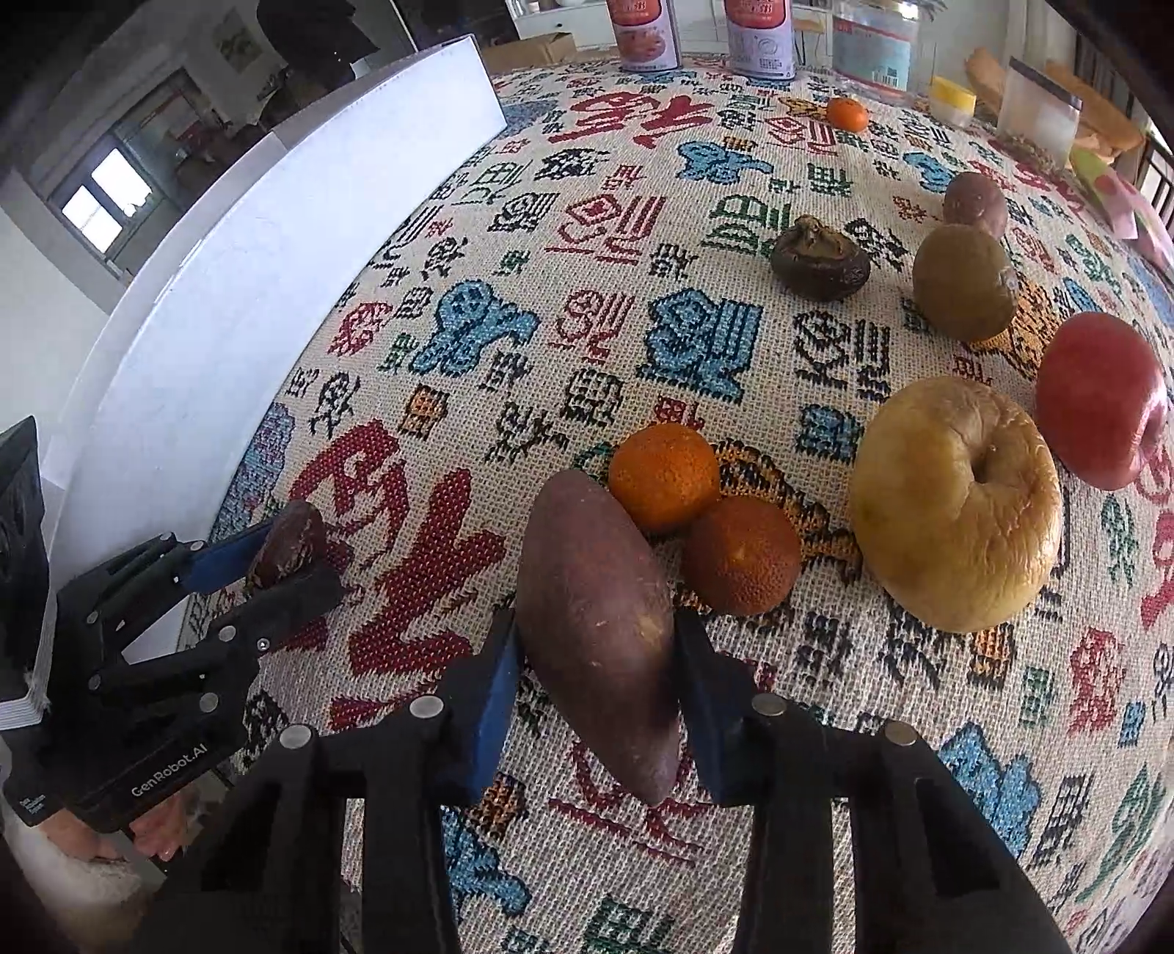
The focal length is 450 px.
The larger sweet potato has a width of 3.6 cm.
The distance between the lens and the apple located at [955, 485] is 7.4 cm.
